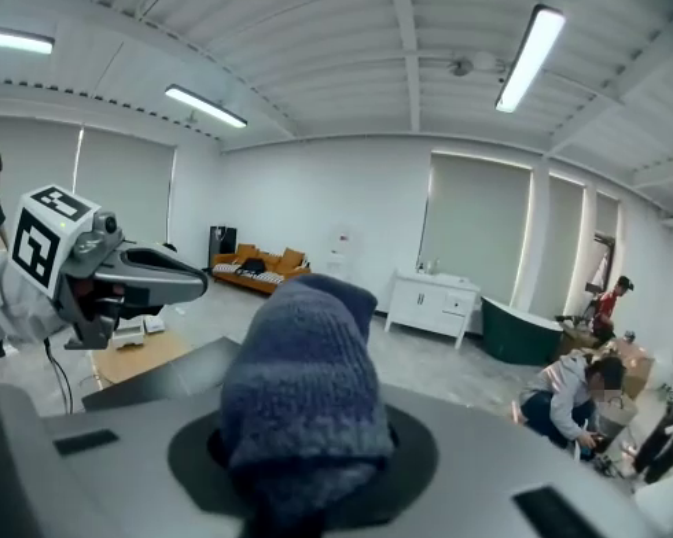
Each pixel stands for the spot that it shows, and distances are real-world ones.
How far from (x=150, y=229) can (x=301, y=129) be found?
3138 mm

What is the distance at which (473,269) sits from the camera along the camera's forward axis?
270.1 centimetres

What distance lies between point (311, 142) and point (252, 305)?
2713 millimetres

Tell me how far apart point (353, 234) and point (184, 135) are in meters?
3.565

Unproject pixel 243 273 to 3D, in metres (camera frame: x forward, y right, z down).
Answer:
(3.029, -1.445, 0.073)

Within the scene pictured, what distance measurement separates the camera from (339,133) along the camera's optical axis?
2.746 m

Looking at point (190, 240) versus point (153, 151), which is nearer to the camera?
point (153, 151)

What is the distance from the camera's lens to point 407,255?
9.488 ft

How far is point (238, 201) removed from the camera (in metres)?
3.624

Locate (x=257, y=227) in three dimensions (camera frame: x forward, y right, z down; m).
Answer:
(3.559, -1.426, -0.777)

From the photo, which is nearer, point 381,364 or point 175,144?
point 381,364

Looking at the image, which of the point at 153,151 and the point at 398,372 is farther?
the point at 153,151

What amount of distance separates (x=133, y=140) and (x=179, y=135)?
2.677 ft

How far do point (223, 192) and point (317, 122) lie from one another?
2.361 meters

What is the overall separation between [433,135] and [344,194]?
1.475m

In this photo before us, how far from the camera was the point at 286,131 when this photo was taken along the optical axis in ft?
8.767

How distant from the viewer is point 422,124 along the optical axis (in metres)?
2.387

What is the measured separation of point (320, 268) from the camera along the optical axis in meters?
3.285

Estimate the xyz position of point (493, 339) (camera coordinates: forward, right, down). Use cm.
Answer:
(219.3, 193.7, 83.5)

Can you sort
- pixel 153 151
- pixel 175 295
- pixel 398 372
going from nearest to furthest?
pixel 175 295 → pixel 398 372 → pixel 153 151

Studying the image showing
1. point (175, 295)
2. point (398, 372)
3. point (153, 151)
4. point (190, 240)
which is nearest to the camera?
point (175, 295)

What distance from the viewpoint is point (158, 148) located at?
2.539 metres

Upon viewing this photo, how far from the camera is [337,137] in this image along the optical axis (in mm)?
2924
